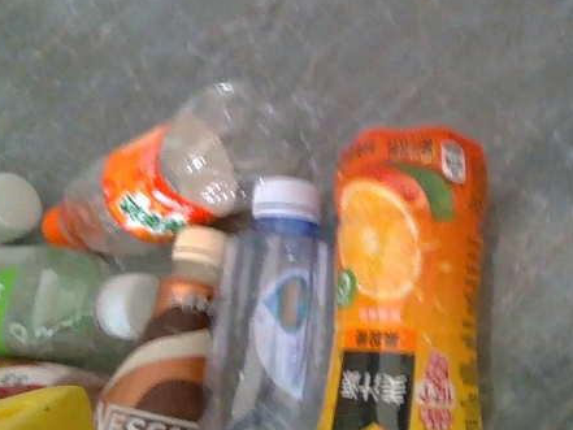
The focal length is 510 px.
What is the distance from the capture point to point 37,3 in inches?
17.31

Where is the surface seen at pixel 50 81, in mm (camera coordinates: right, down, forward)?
(-176, -101, 402)

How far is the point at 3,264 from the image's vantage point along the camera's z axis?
0.28m

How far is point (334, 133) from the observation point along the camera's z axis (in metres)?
0.28

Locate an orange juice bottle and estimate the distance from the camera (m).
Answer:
[409,300], 0.175 m

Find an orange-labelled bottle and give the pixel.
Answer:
(156,183)

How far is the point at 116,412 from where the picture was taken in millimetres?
220

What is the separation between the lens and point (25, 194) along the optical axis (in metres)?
0.34

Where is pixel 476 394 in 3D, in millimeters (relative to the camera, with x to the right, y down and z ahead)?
(69, 65, 177)

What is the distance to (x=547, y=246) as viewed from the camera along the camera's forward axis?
211 millimetres

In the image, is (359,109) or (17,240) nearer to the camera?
(359,109)

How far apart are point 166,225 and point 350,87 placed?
0.403ft

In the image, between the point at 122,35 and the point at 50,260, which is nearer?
the point at 50,260

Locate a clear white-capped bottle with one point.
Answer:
[270,339]

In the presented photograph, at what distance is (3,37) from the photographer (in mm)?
448

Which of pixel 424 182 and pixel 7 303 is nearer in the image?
pixel 424 182

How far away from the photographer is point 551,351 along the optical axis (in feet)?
0.66

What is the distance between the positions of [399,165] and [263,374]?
0.10m

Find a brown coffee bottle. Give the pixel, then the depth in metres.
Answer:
[150, 417], 0.216 metres

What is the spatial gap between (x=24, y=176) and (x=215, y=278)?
0.21 metres

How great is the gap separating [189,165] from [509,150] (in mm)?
151
